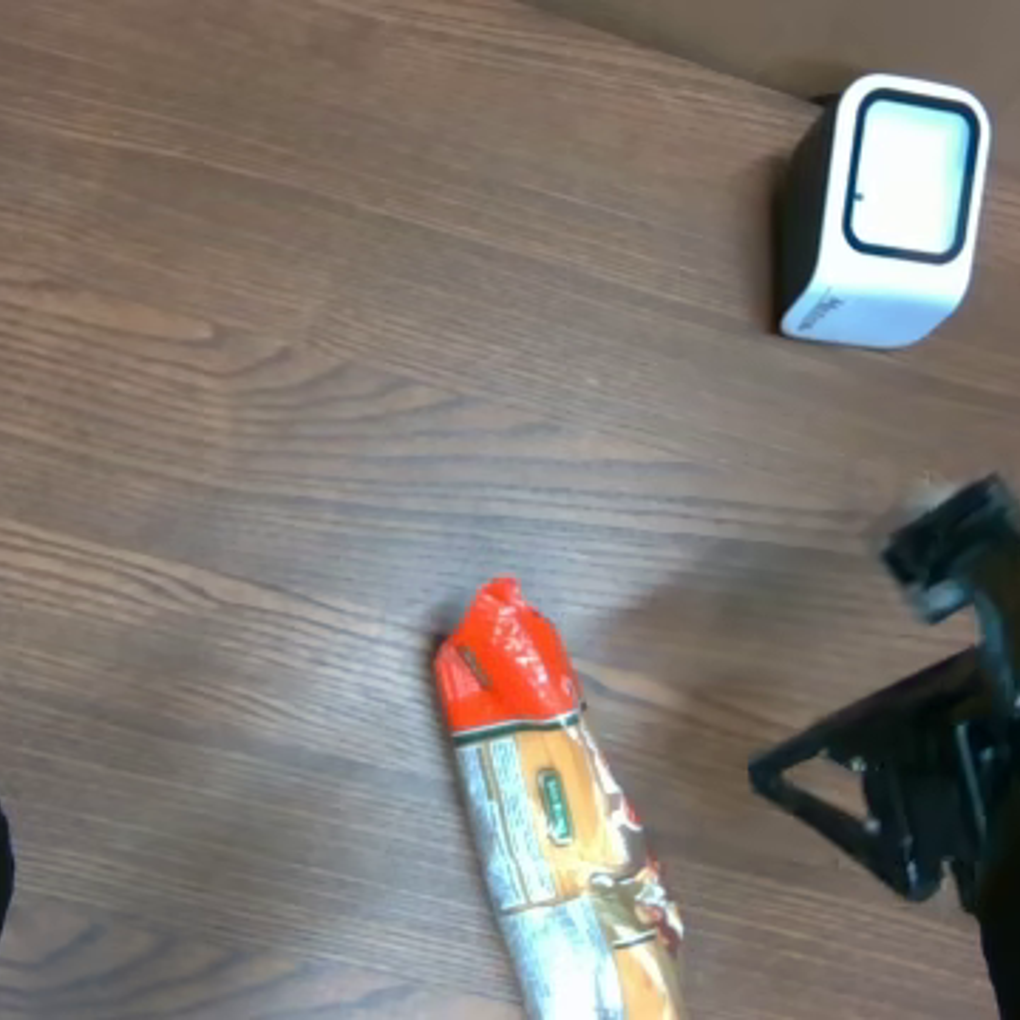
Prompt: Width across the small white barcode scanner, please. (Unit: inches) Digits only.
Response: 4.0

